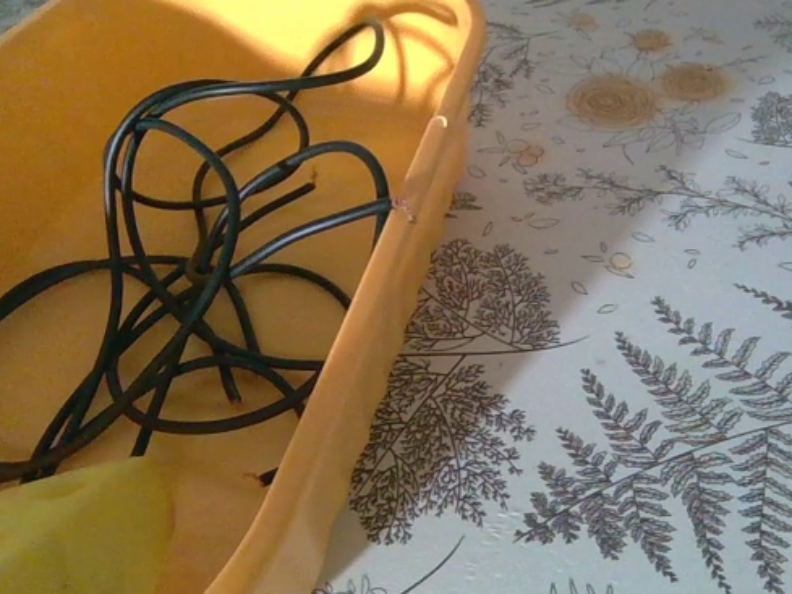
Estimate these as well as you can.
How far left/right, up/down and in/out from the fingertips is the orange bin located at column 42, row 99, in millimetres? Format: JSON Use signs: + is left and down and forward.
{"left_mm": 152, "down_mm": -25, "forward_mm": 152}

